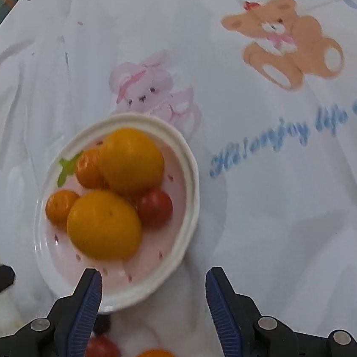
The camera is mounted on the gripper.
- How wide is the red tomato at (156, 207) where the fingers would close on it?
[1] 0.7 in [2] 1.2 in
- 2
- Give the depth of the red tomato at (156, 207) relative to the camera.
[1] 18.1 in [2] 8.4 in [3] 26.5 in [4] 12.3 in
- 2
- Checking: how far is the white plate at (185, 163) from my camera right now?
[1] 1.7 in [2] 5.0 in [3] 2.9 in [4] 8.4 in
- 4
